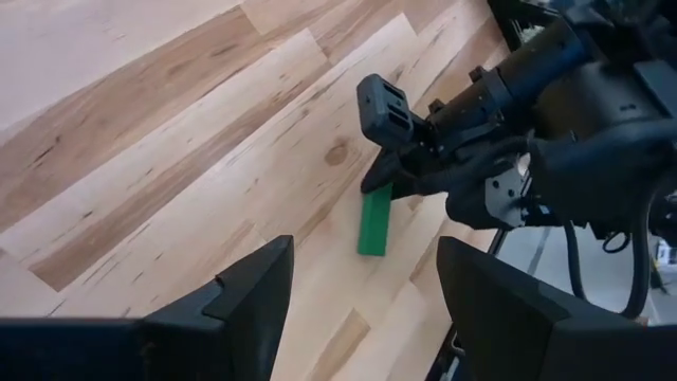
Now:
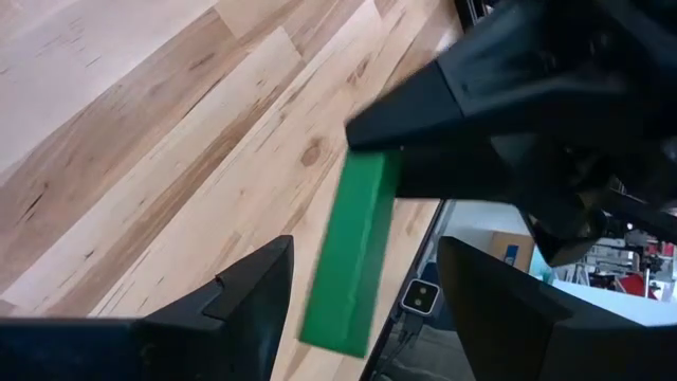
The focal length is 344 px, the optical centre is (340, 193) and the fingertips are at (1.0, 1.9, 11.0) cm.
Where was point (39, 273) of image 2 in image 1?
[35, 223]
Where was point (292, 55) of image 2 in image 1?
[318, 56]
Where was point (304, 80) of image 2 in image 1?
[330, 81]
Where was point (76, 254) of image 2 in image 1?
[75, 211]
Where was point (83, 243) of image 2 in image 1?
[83, 202]
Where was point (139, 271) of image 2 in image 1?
[136, 242]
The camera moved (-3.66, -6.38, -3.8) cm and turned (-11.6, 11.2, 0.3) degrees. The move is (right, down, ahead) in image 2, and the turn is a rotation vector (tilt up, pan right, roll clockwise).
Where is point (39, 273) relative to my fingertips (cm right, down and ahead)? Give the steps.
Same point in image 1: (35, 223)
Lens distortion: small
Corrected for the turn = (35, 223) rotated by (11.6, -11.2, -0.3) degrees = (-113, 154)
Shift in x = -113 - 39 = -152 px
Pixels from centre = -113 - 340 = -453 px
Depth = (focal length * move right - pixels from centre * move ahead) / shift = (344 * (-3.66) - (-453) * (-3.8)) / (-152) = (-1259.04 - 1721.4) / (-152) = -2980.44 / (-152) = 19.6 cm
Right of the camera ≈ -17.4 cm
Down from the camera ≈ 4.6 cm
Offset = (right, down, depth) - fingertips = (-17.4, 4.6, 19.6) - (1.0, 1.9, 11.0) = (-18.4, 2.7, 8.6) cm
Between the fingers? no
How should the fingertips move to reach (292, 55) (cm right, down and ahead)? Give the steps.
Same point in image 1: (318, 56)
Lens distortion: small
Corrected for the turn = (318, 56) rotated by (11.6, -11.2, -0.3) degrees = (241, -40)
Shift in y = -40 - 55 = -95 px
Pixels from centre = -40 - 193 = -233 px
Depth = (focal length * move down - pixels from centre * move ahead) / shift = (344 * (-6.38) - (-233) * (-3.8)) / (-95) = (-2194.72 - 885.4) / (-95) = -3080.12 / (-95) = 32.4 cm
Right of the camera = (x - centre x) * depth / focal length = (292 - 340) * 32.4 / 344 = -4.5 cm
Down from the camera = (y - centre y) * depth / focal length = (55 - 193) * 32.4 / 344 = -13.0 cm
Offset = (right, down, depth) - fingertips = (-4.5, -13.0, 32.4) - (1.0, 1.9, 11.0) = (-5.5, -14.9, 21.4) cm
Between the fingers? no
